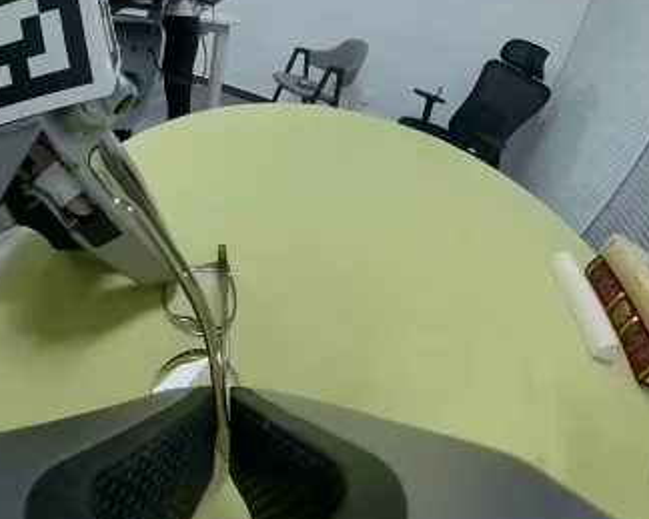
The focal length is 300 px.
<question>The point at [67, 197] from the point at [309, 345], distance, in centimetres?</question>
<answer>17.9</answer>
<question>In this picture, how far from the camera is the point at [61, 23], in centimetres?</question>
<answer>6.2</answer>
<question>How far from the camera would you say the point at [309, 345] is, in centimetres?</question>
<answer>21.4</answer>
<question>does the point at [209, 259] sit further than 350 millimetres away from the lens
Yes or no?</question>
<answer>no</answer>
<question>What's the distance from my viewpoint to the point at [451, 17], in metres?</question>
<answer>1.747</answer>
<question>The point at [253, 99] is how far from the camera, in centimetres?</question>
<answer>251.8</answer>
